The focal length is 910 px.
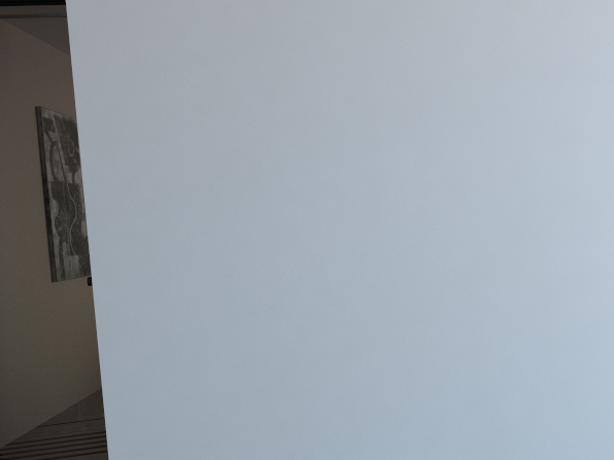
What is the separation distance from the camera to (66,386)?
21.1ft

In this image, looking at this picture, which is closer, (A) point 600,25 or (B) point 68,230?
(A) point 600,25

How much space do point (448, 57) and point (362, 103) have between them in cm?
24

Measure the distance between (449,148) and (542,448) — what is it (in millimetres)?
769

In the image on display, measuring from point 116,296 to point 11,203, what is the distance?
382cm

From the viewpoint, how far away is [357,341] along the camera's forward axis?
2.19 meters

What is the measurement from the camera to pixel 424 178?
218 cm

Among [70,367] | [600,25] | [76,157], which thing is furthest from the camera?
[76,157]

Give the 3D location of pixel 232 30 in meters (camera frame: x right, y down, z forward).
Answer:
(-0.17, -0.47, 2.21)

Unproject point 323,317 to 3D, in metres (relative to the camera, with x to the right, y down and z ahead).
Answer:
(0.04, 0.21, 2.19)

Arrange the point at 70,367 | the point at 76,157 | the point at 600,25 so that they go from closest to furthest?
the point at 600,25, the point at 70,367, the point at 76,157

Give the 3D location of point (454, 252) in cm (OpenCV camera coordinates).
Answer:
(36, 5, 217)

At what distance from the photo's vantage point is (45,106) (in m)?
6.53

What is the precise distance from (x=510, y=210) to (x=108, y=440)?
3.61 feet

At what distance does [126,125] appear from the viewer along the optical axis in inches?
87.7

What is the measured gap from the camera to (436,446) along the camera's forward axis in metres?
2.18

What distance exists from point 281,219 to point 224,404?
463mm

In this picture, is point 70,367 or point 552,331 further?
point 70,367

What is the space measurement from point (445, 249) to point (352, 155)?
32cm

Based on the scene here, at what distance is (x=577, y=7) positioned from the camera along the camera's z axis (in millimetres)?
2144

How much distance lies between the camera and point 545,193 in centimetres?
215

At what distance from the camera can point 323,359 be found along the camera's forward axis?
220 centimetres

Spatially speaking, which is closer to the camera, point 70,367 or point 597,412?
point 597,412
